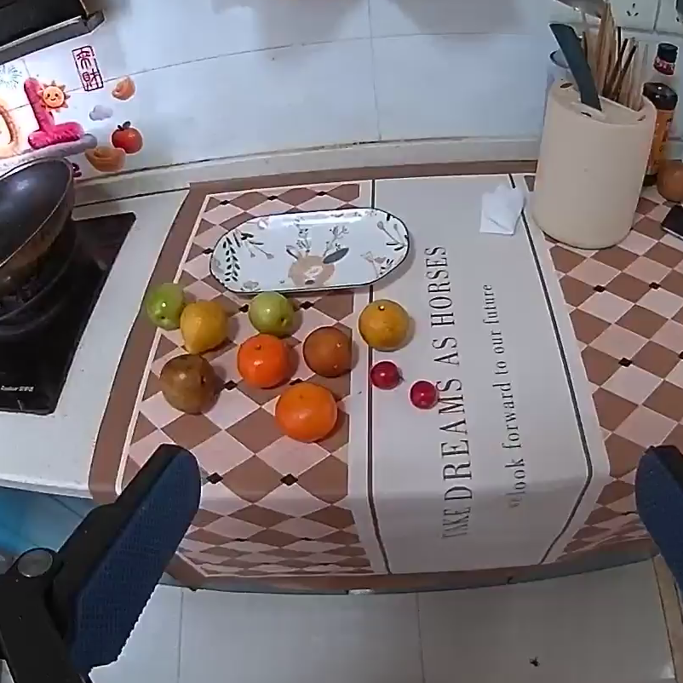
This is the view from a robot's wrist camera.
> Rotating the image by a half turn, which half holds the brown fruit at (191, 387), right or left?
right
> When handing tools across in bottom-to-top image order, which of the brown fruit at (191, 387) or the black wok passes over first?
the brown fruit
> If a crop box centered on the black wok were slid until it was centered on the brown fruit at (191, 387), would it slide right or left?
right
> If a tape measure were stretched from the small red fruit at (385, 375) to the black wok, which way would it unroll in the image, left or right?
left
> If the image is covered over from the bottom upward, is the black wok hidden before the small red fruit at (385, 375)?
no
